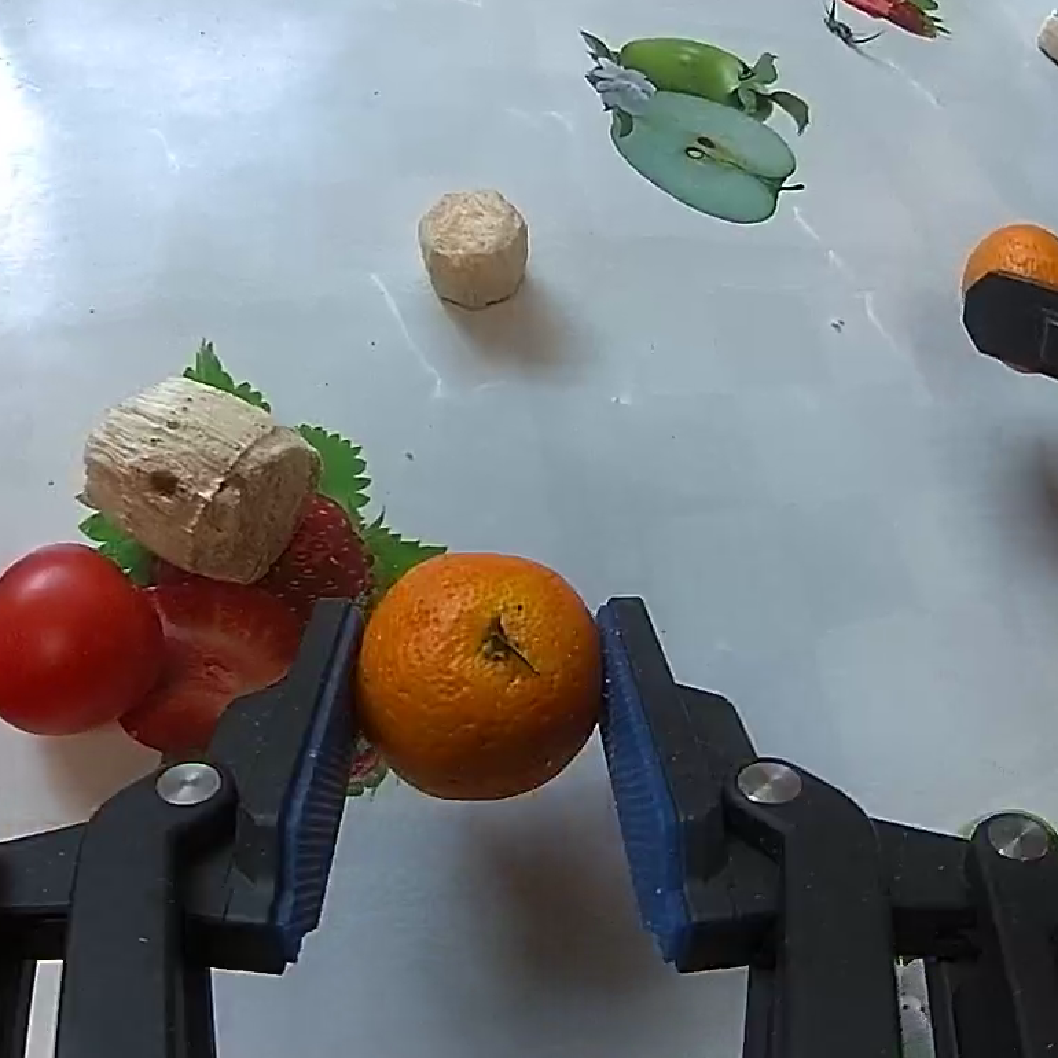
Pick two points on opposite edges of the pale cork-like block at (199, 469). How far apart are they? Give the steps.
Physical span ≈ 3.0 cm
Edge pixels: (152, 553), (240, 397)
Span in pixels = √((240 - 152)² + (553 - 397)²) = 179 px
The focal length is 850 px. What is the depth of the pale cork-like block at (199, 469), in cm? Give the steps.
Distance = focal length · physical span / span in pixels = 850 · 3.0 / 179 = 14.2 cm
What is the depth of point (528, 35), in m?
0.26
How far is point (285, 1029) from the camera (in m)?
0.11
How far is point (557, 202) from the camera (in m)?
0.22
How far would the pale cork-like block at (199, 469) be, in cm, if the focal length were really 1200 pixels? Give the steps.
Distance = focal length · physical span / span in pixels = 1200 · 3.0 / 179 = 20.1 cm
